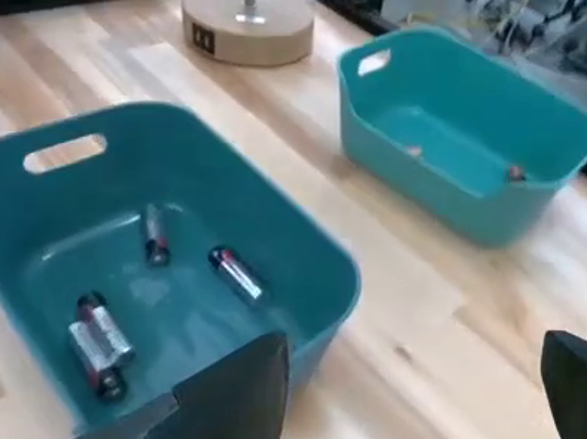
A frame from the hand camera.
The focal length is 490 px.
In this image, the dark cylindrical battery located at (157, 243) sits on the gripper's left.
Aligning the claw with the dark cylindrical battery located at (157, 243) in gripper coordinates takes 15 cm left and 4 cm down.
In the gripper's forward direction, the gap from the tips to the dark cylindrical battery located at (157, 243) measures 21 cm.
